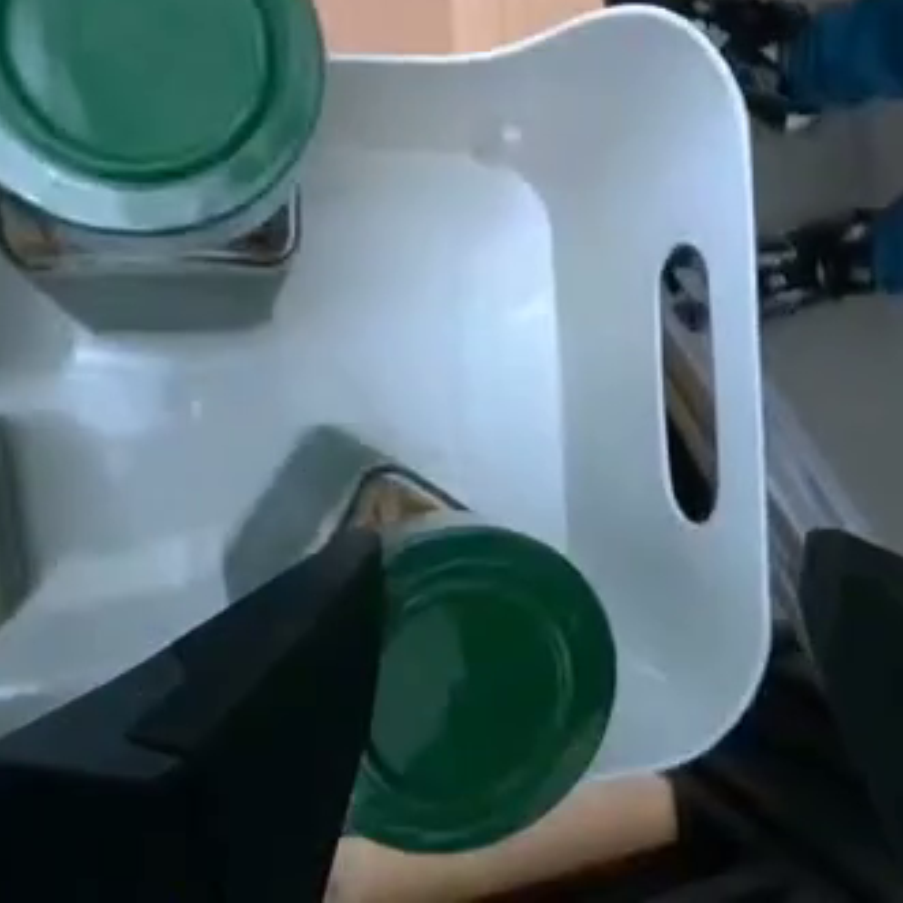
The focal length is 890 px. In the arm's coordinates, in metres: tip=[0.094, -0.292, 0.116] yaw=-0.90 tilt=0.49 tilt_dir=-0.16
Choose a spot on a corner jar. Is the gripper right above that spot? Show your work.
Corner jar: pixel (478, 686)
Where the gripper would land: (366, 485)
Error right in the picture ≈ -0.010 m, after correcting for the viewing angle (in raw pixels, the point is right of the landing spot)
Error up in the picture ≈ -0.015 m
Picture right, in the arm's axes = (cos(yaw), sin(yaw)) = (cos(-0.90), sin(-0.90)) = (0.622, -0.783)
Picture up, in the arm's axes = (-sin(yaw), cos(yaw)) = (0.783, 0.622)
Move = error right × picture right + error up × picture up = -0.010 × (0.622, -0.783) + (-0.015) × (0.783, 0.622) = (-0.018, -0.001) m
Goal = tip + move = (0.094, -0.292) + (-0.018, -0.001) = (0.076, -0.293) m
Distance to move = √((-0.018)² + (-0.001)²) = 0.018 m
Lined up (within 0.02 m)? 0.018 < 0.02, so yes
